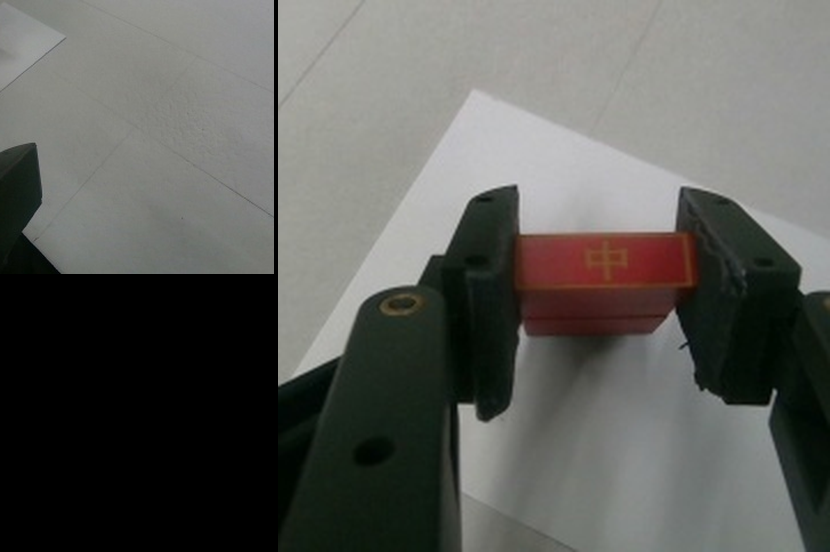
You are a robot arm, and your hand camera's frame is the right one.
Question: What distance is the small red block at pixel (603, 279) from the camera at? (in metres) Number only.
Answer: 0.098

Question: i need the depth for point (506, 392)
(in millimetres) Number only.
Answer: 90

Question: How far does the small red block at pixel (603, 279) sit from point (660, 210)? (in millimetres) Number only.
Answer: 58

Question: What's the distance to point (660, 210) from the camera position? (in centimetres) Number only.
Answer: 14.7

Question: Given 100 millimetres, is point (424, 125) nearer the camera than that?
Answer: No

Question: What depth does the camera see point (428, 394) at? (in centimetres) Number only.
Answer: 6.1

